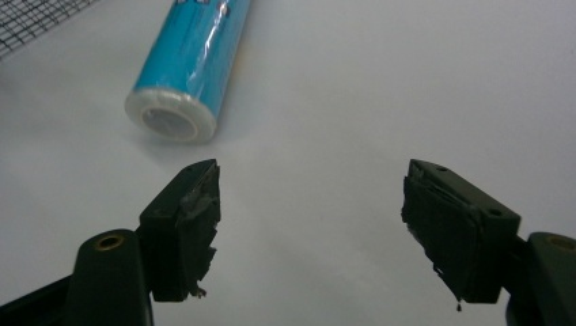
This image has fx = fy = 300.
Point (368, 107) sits 23.4 centimetres from the camera.
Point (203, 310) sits 17.3 centimetres from the camera.
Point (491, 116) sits 22.3 centimetres from the camera.
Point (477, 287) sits 7.0 centimetres from the camera.
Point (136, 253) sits 6.2 centimetres from the camera.
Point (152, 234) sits 6.7 centimetres from the camera.
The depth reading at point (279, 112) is 23.7 centimetres.
